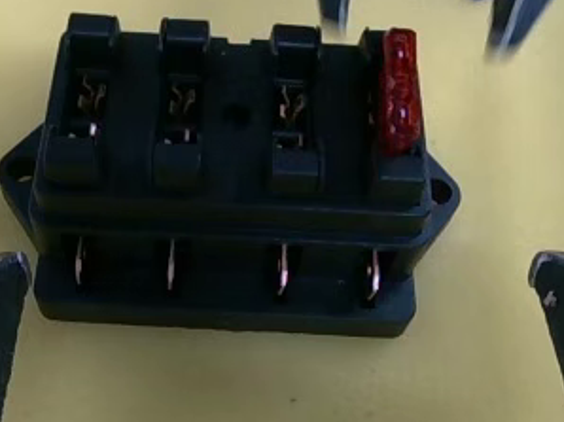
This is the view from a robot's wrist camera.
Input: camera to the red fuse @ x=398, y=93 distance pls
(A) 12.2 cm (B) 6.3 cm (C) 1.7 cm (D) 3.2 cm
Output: A
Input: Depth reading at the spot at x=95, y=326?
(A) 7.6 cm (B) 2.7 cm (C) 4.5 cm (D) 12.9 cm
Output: D
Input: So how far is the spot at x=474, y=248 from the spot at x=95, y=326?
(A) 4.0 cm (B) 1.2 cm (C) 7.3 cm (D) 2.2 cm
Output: C
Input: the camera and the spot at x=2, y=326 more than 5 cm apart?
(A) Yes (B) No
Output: A
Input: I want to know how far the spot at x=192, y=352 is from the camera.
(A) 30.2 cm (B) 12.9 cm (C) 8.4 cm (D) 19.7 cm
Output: B
